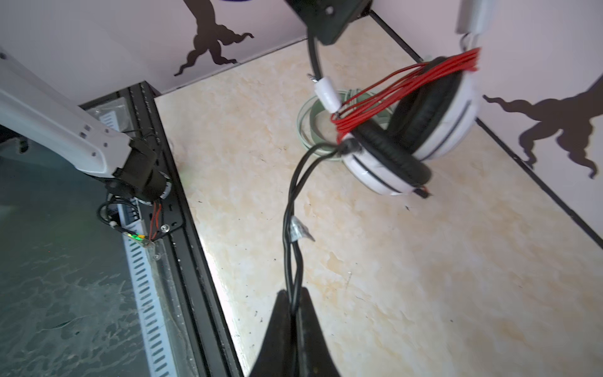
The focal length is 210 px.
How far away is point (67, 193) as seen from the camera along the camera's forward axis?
0.460 meters

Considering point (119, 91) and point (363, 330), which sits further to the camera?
point (119, 91)

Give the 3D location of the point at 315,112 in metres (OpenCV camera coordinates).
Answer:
(0.056, -0.151, 0.518)

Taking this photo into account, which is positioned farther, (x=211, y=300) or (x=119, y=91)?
(x=119, y=91)

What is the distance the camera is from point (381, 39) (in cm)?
64.6

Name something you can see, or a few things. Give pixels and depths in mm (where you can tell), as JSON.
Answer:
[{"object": "headband", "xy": [313, 58]}, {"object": "white-and-black headset", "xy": [434, 131], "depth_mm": 194}, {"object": "red cable", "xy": [391, 85]}, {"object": "black cable", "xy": [291, 201]}]

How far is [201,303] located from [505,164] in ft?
2.320

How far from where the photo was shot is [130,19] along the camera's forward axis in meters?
0.471

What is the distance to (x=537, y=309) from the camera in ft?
1.248

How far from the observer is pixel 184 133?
1.708 feet

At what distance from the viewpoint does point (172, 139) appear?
1.685 feet

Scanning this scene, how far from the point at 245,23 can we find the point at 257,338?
2.327ft

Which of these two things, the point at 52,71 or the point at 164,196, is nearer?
the point at 164,196

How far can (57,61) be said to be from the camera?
18.47 inches

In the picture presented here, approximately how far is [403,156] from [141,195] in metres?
0.447

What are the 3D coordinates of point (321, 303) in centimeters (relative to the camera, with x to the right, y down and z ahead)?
(5.2, 21.2, 38.4)

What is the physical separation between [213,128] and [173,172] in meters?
0.136

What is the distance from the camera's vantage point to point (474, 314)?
1.239ft
